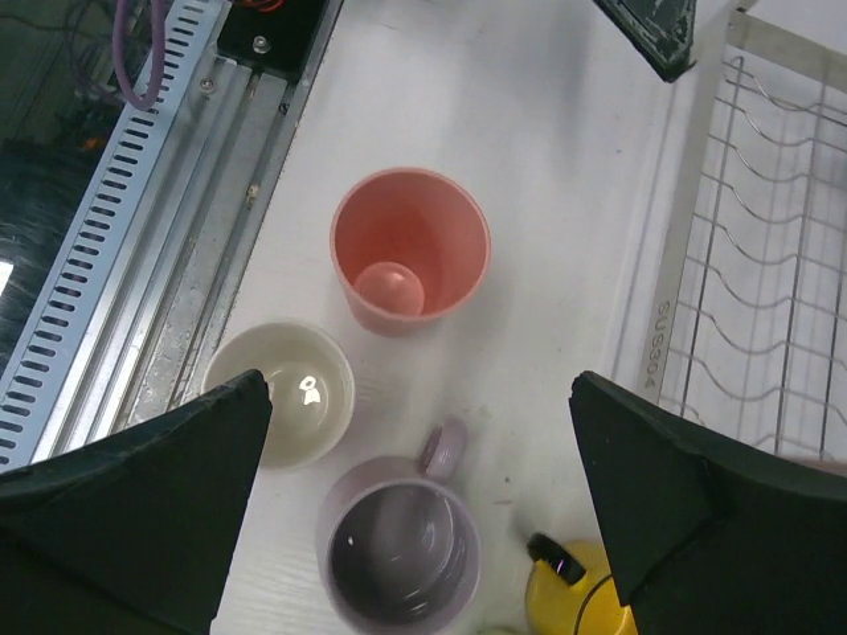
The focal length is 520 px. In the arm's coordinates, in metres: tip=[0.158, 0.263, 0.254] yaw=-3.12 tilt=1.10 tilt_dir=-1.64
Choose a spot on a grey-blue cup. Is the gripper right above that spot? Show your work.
Grey-blue cup: pixel (399, 536)
Going straight down, the gripper lands at: (370, 411)
Gap right in the image ≈ 0.021 m
Gap up in the image ≈ -0.087 m
Image right, in the arm's axes = (cos(yaw), sin(yaw)) = (cos(-3.12), sin(-3.12)) = (-1.000, -0.022)
Image up, in the arm's axes = (-sin(yaw), cos(yaw)) = (0.022, -1.000)
Move = gap right * image right + gap up * image up = 0.021 * (-1.000, -0.022) + (-0.087) * (0.022, -1.000) = (-0.023, 0.087) m
Goal = tip + move = (0.158, 0.263) + (-0.023, 0.087) = (0.135, 0.350) m
Distance to move = sqrt((-0.023)^2 + 0.087^2) = 0.090 m
Lined up (within 0.02 m)? 0.090 >= 0.02, so no
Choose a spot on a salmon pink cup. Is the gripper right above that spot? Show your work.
Salmon pink cup: pixel (410, 238)
Going straight down, the gripper lands at: (370, 411)
Gap right in the image ≈ 0.022 m
Gap up in the image ≈ 0.117 m
Image right, in the arm's axes = (cos(yaw), sin(yaw)) = (cos(-3.12), sin(-3.12)) = (-1.000, -0.022)
Image up, in the arm's axes = (-sin(yaw), cos(yaw)) = (0.022, -1.000)
Move = gap right * image right + gap up * image up = 0.022 * (-1.000, -0.022) + 0.117 * (0.022, -1.000) = (-0.019, -0.117) m
Goal = tip + move = (0.158, 0.263) + (-0.019, -0.117) = (0.139, 0.146) m
Distance to move = sqrt((-0.019)^2 + (-0.117)^2) = 0.119 m
Lined up (within 0.02 m)? 0.119 >= 0.02, so no
